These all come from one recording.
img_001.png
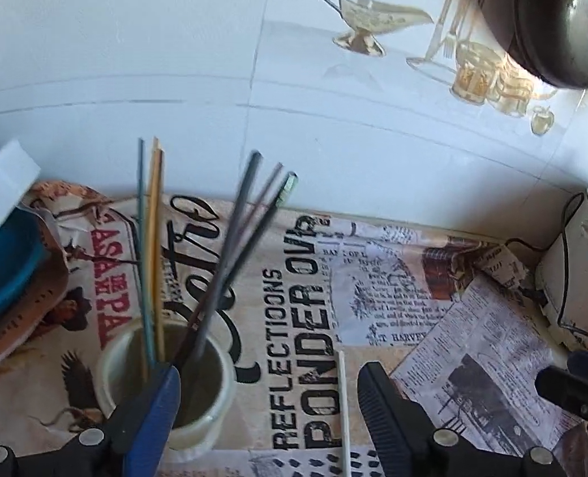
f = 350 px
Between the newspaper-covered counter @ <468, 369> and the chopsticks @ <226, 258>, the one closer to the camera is the chopsticks.
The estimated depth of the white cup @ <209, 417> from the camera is 0.180 m.
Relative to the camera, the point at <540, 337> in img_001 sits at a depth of 0.426 m.
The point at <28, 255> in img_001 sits 0.277 m from the camera.
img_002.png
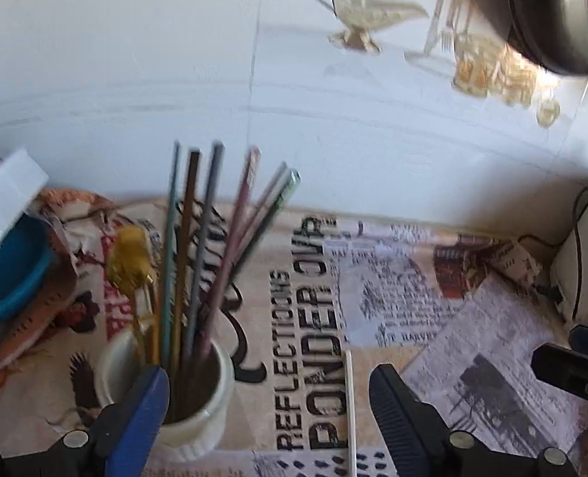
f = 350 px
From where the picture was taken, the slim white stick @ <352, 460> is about 0.248 m away.
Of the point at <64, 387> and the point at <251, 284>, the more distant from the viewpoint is the point at <251, 284>.
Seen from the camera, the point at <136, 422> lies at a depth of 0.076 m.
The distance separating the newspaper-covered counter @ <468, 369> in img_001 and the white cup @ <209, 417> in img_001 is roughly 0.314 m.
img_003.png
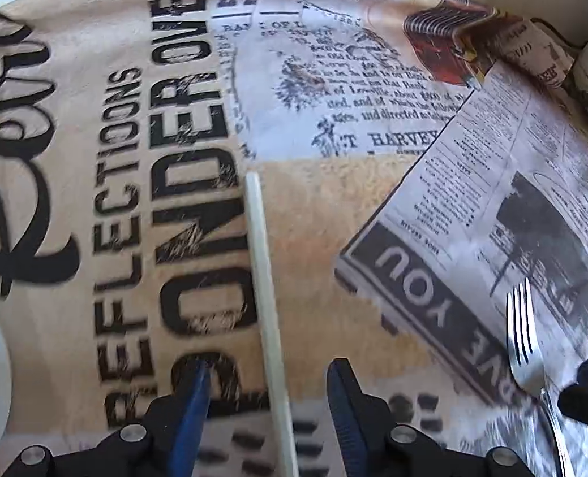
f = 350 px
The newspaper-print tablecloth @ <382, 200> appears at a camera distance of 0.165 m.
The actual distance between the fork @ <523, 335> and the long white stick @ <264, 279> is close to 0.131 m.
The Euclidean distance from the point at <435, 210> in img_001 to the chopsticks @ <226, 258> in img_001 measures 0.354 m.
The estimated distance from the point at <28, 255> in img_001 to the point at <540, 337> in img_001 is 0.683 m.
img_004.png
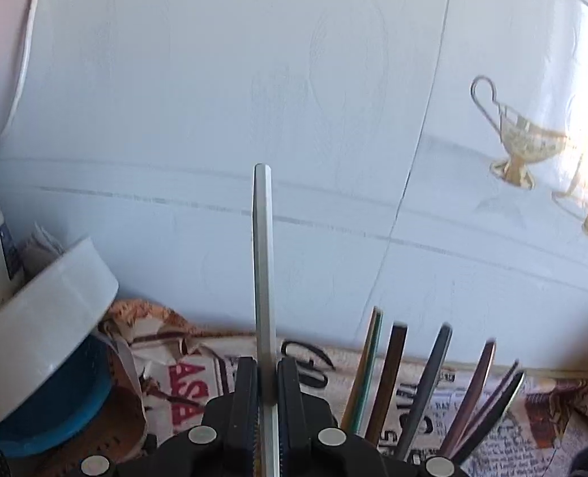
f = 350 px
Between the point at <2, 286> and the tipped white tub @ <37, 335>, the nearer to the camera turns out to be the tipped white tub @ <37, 335>.
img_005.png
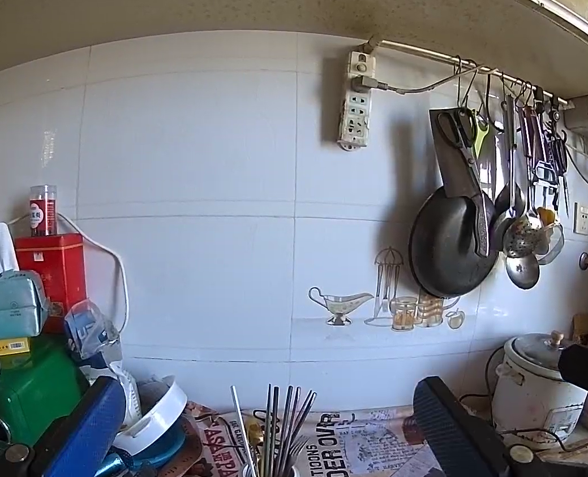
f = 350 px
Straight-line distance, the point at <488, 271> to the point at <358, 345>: 0.323 m.
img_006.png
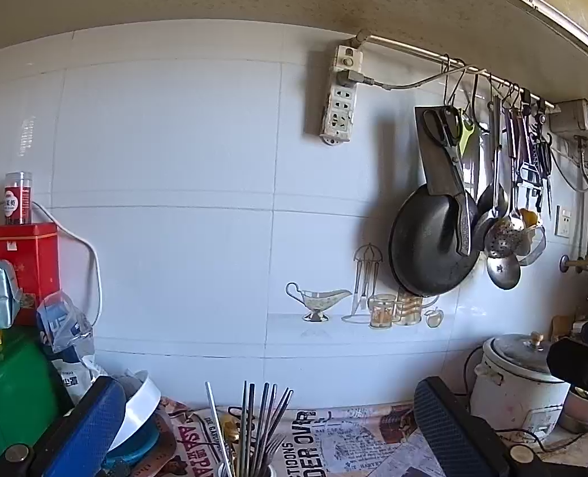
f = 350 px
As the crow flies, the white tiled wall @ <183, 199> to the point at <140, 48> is 0.324 m.
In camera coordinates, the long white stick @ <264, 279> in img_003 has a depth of 0.135 m.
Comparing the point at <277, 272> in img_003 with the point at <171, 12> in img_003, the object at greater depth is the point at <171, 12> in img_003.
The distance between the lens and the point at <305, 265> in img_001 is 0.425 m.
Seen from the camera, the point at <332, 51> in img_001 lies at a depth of 0.308 m.
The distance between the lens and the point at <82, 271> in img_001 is 0.343 m.
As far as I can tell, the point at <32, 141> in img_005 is 0.572 m from the camera.
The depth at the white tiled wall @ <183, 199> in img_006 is 0.606 m.
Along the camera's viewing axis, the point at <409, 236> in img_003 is 0.156 m out.
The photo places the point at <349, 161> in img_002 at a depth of 0.395 m.
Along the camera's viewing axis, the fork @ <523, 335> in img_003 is 0.141 m out.
